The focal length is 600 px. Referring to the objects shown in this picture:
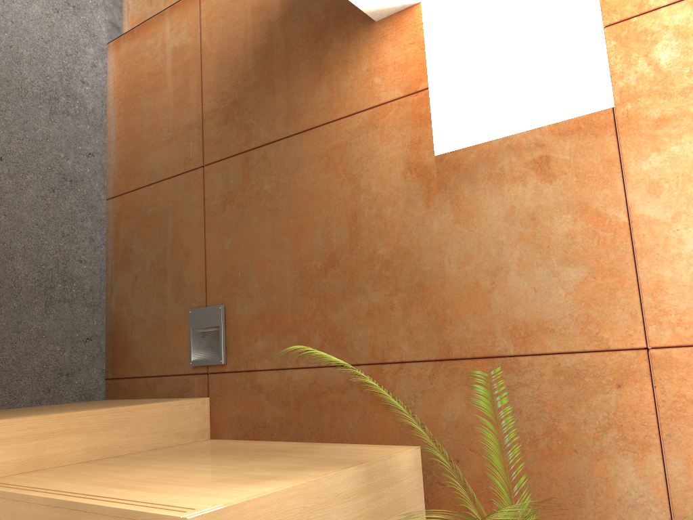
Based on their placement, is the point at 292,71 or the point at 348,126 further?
the point at 292,71

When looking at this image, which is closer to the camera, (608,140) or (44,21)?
(608,140)

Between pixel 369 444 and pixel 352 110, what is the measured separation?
4.18 ft

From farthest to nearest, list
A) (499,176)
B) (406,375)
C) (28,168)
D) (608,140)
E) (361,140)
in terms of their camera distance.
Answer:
(28,168) > (361,140) > (406,375) > (499,176) > (608,140)

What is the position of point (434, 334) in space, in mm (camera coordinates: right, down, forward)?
(303, 254, 2060)

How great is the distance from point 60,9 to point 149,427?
2326mm

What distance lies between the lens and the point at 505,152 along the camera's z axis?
1977mm

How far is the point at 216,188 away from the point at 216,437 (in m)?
1.12

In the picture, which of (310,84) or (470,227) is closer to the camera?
(470,227)

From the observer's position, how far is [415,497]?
77.9 inches

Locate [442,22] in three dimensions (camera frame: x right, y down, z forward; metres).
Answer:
(0.38, -0.94, 2.38)

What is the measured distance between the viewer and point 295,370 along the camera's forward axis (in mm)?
2402

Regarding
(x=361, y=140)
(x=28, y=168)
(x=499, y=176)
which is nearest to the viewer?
(x=499, y=176)

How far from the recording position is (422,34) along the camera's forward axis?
2213 mm

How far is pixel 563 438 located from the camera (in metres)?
1.78

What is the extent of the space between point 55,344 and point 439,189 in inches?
81.2

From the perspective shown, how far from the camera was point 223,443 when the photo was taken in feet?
8.11

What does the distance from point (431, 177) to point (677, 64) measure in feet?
2.66

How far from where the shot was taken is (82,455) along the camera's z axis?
216 centimetres

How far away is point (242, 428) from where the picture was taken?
2.54 meters

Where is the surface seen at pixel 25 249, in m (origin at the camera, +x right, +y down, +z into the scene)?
(-1.55, -0.05, 2.90)

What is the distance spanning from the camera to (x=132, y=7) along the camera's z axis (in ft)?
11.6

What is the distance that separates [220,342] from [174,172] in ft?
3.01
